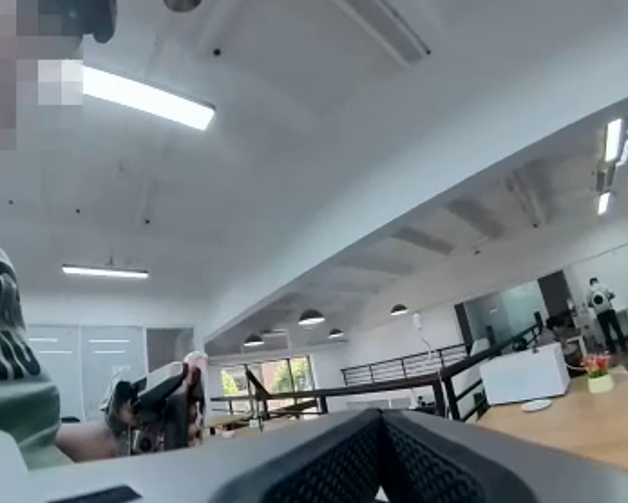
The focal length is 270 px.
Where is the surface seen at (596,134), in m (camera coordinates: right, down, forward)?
(3.865, -1.865, 2.473)

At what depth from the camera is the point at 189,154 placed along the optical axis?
3236mm

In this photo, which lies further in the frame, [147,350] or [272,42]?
[147,350]

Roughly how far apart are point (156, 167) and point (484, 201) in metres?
5.371

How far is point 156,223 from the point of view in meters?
4.396

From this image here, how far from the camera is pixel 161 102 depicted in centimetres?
160.5

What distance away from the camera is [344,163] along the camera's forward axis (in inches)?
100.52

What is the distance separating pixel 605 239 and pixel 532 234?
180.1 centimetres

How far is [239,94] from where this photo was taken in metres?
2.559

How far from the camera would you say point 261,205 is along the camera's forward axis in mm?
3849

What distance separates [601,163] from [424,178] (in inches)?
123.06

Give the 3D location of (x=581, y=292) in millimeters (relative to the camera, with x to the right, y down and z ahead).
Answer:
(6105, 826, 4337)

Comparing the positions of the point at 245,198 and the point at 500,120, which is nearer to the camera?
the point at 500,120

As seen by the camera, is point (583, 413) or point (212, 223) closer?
point (583, 413)

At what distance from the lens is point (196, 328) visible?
5.156 meters

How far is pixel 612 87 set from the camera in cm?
83.0

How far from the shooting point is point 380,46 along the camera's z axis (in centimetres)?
205.3

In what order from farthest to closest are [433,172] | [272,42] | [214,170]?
[214,170]
[272,42]
[433,172]

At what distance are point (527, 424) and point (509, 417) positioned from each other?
175 millimetres

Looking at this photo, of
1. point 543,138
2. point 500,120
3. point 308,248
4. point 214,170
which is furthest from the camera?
point 214,170

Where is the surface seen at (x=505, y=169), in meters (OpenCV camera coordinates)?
(1.183, -0.564, 1.436)

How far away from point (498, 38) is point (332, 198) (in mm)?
1936

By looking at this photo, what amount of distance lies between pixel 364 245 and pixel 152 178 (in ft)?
9.687
